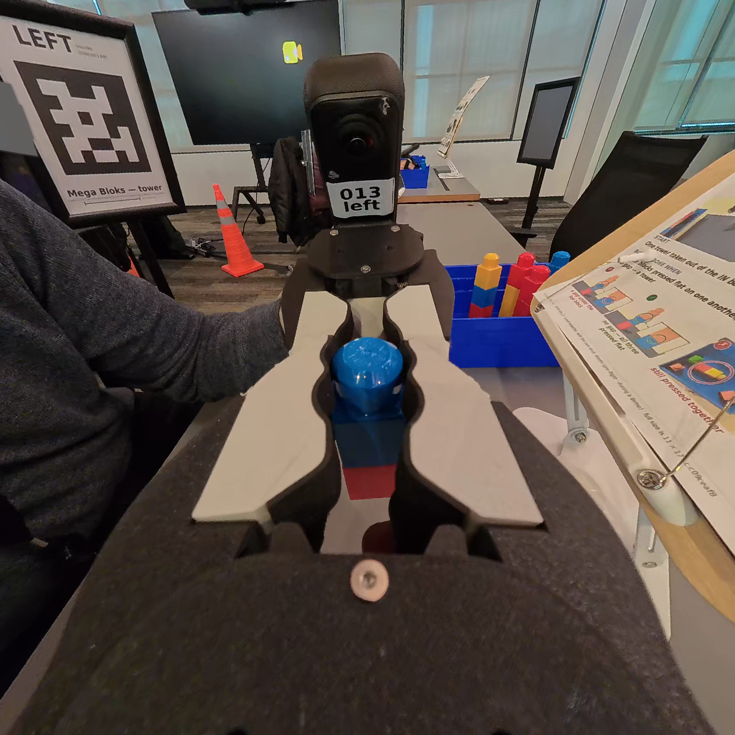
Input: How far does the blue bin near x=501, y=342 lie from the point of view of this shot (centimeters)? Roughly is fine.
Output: About 47 cm from the camera.
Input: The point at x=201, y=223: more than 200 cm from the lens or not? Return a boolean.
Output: True
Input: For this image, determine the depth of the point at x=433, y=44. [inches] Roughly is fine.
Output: I'd estimate 148 in.
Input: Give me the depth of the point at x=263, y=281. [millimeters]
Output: 2693 mm from the camera.
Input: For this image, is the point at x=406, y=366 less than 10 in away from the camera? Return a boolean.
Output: True
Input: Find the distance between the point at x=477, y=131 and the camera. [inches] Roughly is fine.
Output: Close to 167 in.
